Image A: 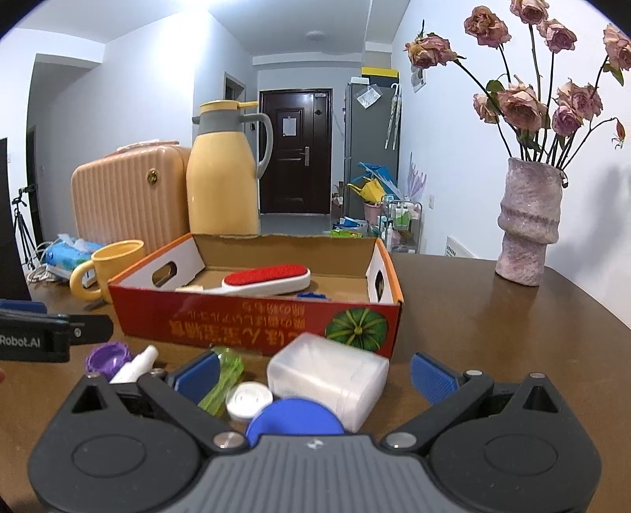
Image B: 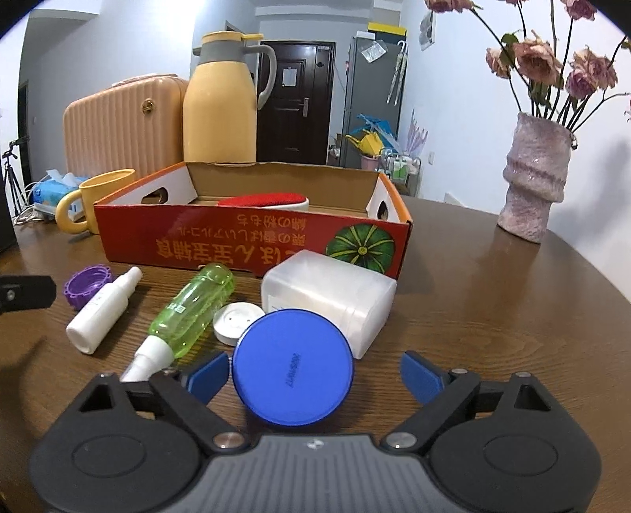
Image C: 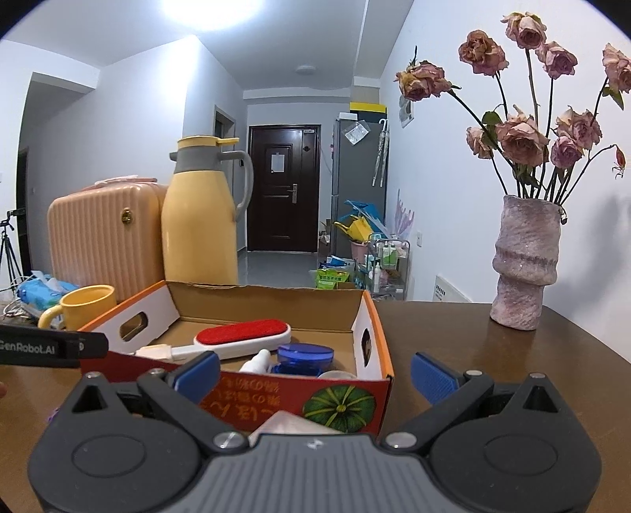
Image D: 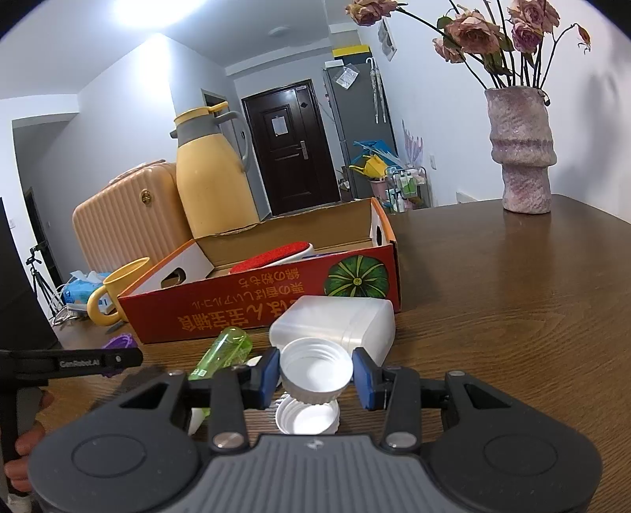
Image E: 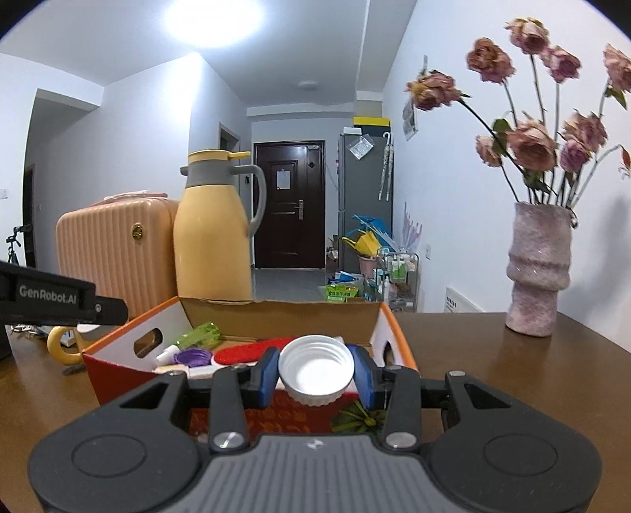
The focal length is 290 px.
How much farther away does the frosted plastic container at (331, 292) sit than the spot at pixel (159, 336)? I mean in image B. 3.3 cm farther.
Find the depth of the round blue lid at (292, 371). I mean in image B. Around 13.2 cm.
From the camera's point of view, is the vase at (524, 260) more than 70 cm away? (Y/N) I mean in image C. N
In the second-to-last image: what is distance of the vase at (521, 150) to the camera Estimated at 37.9 cm.
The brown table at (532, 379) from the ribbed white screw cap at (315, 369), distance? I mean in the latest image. Somewhere around 34.9 cm.
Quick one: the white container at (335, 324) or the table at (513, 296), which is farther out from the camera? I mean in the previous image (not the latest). The table.
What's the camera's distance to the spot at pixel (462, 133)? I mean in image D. I'd estimate 110.0 cm.
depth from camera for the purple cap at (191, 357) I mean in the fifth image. It's roughly 35.0 cm from the lens.
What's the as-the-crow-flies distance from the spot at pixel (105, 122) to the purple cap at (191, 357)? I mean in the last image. 358.8 cm
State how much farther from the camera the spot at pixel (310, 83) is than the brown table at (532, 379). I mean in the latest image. About 291.2 cm.
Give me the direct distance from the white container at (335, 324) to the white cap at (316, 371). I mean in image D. It comes to 7.9 cm.
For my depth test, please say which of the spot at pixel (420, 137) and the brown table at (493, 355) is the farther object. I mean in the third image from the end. The spot at pixel (420, 137) is farther.
